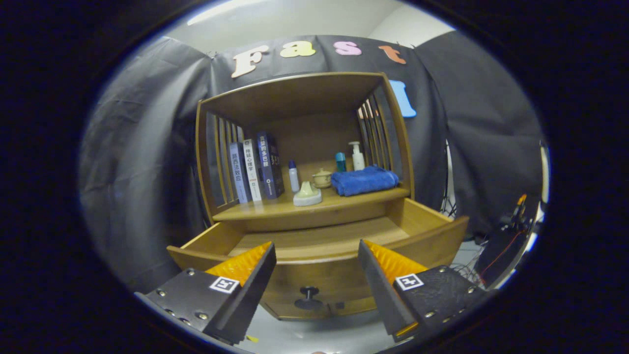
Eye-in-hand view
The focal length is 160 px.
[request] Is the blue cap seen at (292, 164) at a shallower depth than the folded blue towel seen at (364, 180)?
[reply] No
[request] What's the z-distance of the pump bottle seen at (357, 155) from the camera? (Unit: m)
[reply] 0.614 m
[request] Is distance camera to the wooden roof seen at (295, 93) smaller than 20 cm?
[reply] No
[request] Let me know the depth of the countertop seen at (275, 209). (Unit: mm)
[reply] 394 mm
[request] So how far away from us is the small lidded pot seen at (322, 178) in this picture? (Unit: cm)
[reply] 59.8 cm
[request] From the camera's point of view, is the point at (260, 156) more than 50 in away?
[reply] No
